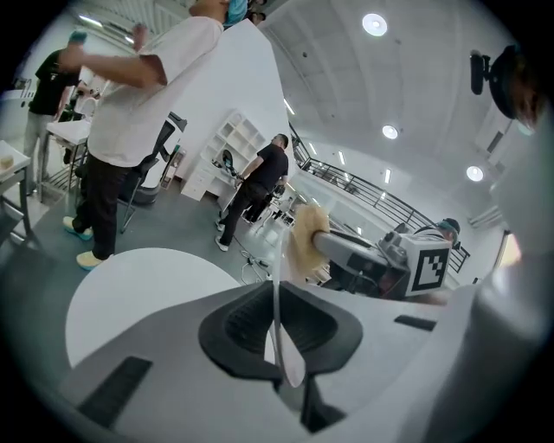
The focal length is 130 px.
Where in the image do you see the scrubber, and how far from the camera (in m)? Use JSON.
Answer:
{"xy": [305, 245], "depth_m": 0.186}

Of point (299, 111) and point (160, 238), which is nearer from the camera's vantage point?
point (160, 238)

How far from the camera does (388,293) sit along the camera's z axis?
0.382 ft

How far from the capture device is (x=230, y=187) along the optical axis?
2.821 m

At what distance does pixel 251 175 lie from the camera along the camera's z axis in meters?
1.530

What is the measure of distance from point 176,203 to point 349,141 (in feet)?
22.630

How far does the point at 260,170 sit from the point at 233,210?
0.621 metres

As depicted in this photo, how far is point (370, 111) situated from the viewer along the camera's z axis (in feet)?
10.792

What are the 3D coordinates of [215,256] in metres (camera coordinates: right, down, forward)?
(-0.732, 0.466, 1.486)

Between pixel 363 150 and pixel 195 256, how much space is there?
22.983ft

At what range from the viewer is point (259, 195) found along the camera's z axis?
1.555 m

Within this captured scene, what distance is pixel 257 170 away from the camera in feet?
4.940

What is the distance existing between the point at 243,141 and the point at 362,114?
476.5 centimetres

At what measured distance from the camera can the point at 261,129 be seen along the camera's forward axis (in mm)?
2586

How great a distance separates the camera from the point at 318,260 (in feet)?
0.604

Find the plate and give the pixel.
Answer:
(277, 299)

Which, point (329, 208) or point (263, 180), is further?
point (329, 208)

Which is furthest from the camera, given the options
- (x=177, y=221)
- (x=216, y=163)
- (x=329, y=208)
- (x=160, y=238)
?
(x=329, y=208)

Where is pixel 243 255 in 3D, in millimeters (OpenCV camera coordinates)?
(-488, 565, 1914)
